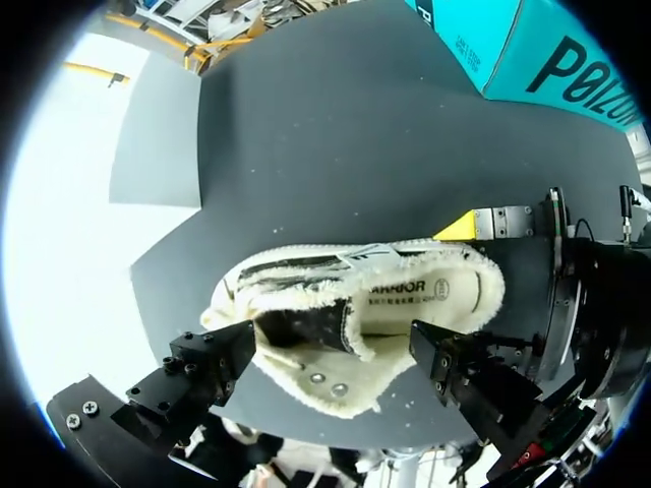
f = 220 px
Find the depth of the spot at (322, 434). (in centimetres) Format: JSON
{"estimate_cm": 22.2}
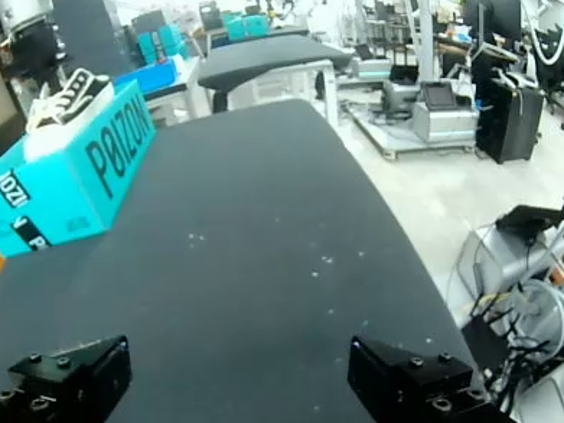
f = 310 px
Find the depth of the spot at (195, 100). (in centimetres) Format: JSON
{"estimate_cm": 137.2}
